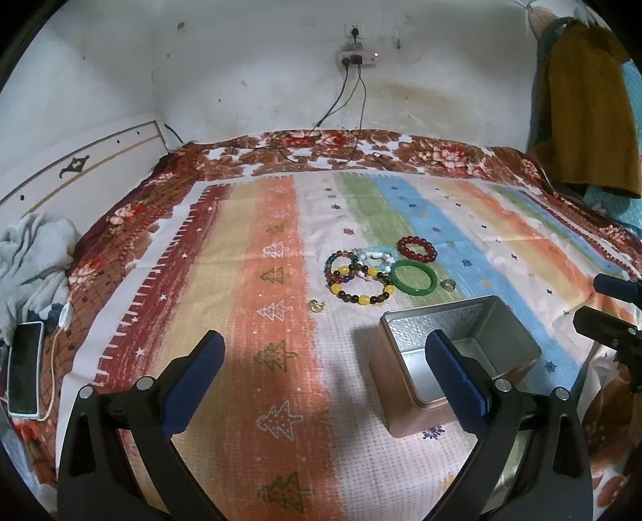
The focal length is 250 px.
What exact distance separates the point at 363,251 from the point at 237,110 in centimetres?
99.9

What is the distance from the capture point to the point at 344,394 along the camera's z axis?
206 mm

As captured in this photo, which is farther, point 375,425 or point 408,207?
point 408,207

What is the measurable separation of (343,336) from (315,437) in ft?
0.388

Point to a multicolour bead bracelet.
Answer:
(340,265)

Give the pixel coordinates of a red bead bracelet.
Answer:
(416, 249)

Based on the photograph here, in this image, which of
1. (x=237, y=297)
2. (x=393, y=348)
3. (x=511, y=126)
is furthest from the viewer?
(x=511, y=126)

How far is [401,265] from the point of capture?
37.6 cm

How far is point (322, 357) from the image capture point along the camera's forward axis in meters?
0.239

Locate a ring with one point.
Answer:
(447, 285)

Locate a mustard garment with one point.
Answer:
(582, 108)

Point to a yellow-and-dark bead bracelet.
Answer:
(360, 285)

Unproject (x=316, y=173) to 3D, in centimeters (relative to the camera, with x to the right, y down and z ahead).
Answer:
(-2.5, -28.3, 72.4)

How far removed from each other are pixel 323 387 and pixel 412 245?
1.018 feet

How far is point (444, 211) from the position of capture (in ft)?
1.795

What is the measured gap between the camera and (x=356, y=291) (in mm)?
328

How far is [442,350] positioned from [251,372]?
0.625 ft

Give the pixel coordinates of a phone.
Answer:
(24, 367)

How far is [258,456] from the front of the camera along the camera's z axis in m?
0.151

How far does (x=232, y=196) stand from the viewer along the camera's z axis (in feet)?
1.948

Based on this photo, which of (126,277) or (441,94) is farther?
(441,94)

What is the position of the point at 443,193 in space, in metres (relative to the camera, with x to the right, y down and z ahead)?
(0.354, -0.212, 0.652)

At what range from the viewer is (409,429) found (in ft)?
0.516
